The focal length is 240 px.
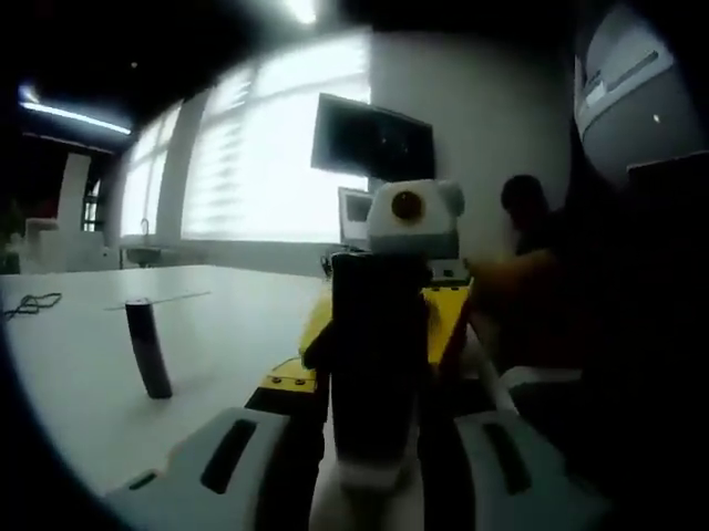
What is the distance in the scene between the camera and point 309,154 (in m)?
1.412

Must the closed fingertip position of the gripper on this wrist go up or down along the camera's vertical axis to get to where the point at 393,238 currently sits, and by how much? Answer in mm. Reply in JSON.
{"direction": "up", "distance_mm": 65}

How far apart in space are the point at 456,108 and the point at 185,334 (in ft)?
5.170

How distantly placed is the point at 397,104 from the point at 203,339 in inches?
59.53

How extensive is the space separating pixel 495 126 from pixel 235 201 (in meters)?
1.853

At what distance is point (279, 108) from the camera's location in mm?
1482

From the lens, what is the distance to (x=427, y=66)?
3.855ft

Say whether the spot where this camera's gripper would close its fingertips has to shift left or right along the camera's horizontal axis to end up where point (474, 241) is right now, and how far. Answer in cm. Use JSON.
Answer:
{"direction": "right", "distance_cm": 59.2}

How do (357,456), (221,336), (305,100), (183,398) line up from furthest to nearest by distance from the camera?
(305,100) → (221,336) → (183,398) → (357,456)

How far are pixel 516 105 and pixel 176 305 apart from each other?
1868mm

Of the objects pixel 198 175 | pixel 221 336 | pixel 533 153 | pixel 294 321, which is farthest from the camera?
pixel 198 175

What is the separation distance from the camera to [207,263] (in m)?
1.637

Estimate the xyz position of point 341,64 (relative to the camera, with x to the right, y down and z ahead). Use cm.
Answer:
(-15.8, -147.8, 135.7)

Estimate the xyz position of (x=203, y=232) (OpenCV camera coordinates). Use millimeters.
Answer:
(-1342, -203, 1653)

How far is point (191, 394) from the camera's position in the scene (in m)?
0.139

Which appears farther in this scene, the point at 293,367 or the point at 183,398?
the point at 183,398

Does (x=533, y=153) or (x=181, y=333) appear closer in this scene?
(x=181, y=333)

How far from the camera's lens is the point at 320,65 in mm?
1401

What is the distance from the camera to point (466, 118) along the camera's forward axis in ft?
3.685

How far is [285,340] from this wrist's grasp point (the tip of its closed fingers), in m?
0.220

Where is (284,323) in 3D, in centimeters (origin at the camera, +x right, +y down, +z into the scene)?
(-13.3, 11.3, 37.4)

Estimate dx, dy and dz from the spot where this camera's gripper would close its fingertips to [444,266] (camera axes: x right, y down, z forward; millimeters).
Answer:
(65, -44, 46)

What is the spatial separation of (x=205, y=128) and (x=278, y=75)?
90.9 cm

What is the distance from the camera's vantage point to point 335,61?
1.371m

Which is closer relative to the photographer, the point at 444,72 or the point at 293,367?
the point at 293,367

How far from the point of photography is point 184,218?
5.677 feet

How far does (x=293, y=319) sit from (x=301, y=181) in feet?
3.961
